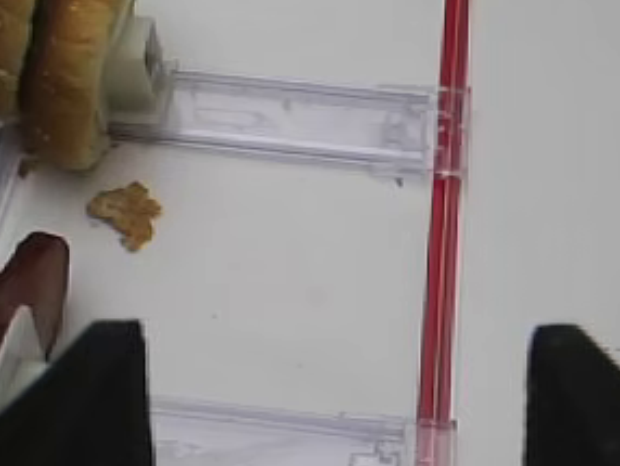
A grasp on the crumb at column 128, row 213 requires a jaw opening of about 24 millimeters.
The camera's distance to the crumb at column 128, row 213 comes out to 378 millimeters.
